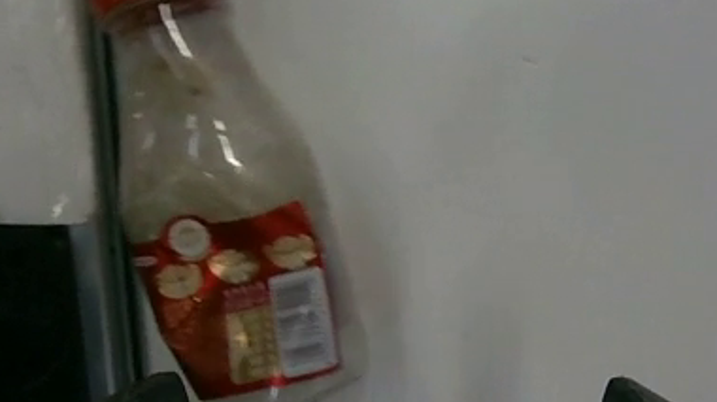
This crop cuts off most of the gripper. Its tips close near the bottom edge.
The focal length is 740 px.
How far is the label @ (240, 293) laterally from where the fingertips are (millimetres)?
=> 50 millimetres left
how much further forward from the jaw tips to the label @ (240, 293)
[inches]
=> 3 inches
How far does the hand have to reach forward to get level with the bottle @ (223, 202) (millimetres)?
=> 84 millimetres
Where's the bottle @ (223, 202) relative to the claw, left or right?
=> left
